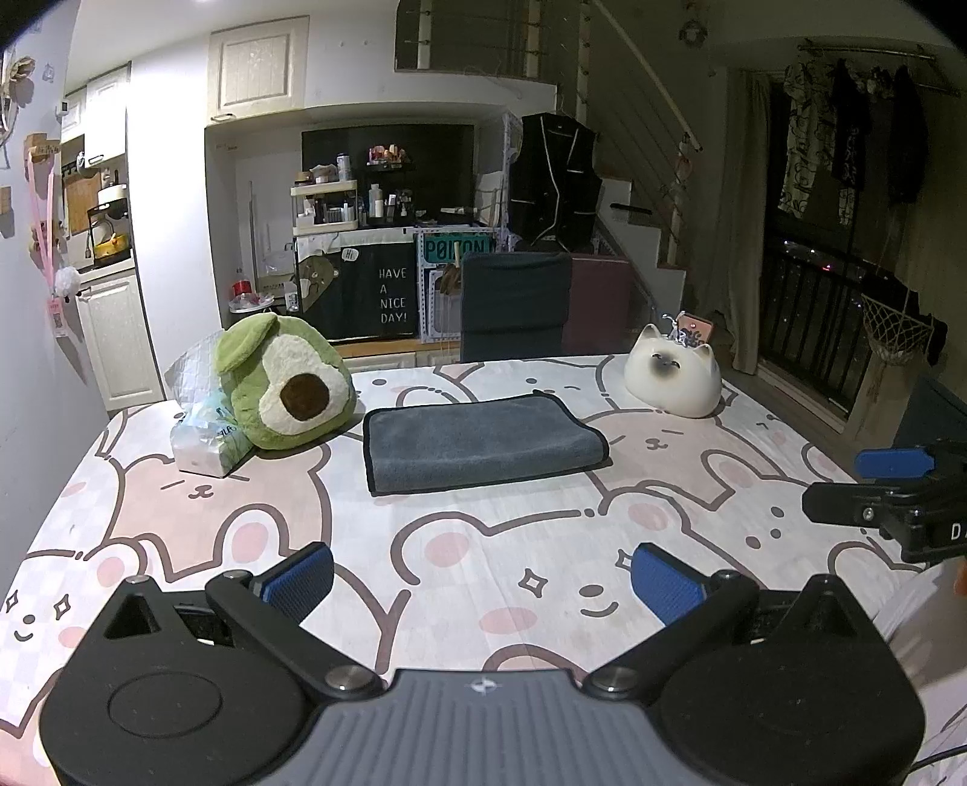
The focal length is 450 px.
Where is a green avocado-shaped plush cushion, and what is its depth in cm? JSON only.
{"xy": [287, 383], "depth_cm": 53.3}
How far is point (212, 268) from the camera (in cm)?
173.6
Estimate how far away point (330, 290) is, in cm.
205.7
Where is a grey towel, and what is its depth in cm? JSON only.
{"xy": [438, 446], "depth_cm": 56.2}
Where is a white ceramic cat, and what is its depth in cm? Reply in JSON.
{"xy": [672, 378], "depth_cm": 65.5}
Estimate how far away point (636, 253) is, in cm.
222.5
